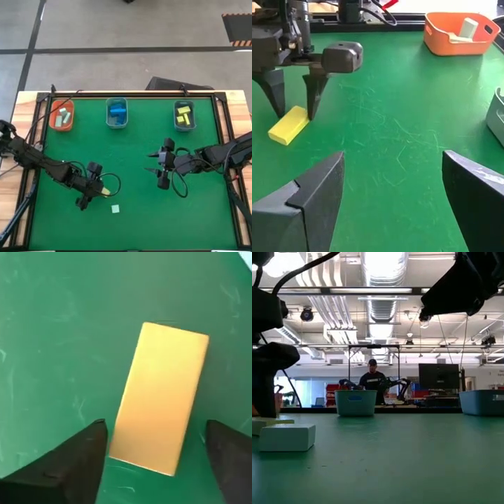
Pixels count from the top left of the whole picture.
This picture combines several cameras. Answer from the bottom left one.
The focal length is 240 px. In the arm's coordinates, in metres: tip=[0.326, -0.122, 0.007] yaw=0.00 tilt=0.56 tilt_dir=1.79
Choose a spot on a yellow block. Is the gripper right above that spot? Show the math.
Yellow block: at (158, 397)
Spot straight below the gripper: (157, 429)
Error right in the image ≈ 0.001 m
Error up in the image ≈ 0.012 m
Image right, in the arm's axes = (cos(yaw), sin(yaw)) = (cos(0.00), sin(0.00)) = (1.000, 0.000)
Image up, in the arm's axes = (-sin(yaw), cos(yaw)) = (0.000, 1.000)
Move = error right × image right + error up × image up = 0.001 × (1.000, 0.000) + 0.012 × (0.000, 1.000) = (0.001, 0.012) m
Goal = tip + move = (0.326, -0.122) + (0.001, 0.012) = (0.327, -0.110) m
Distance to move = √(0.001² + 0.012²) = 0.012 m
Lined up (within 0.02 m)? 0.012 < 0.02, so yes
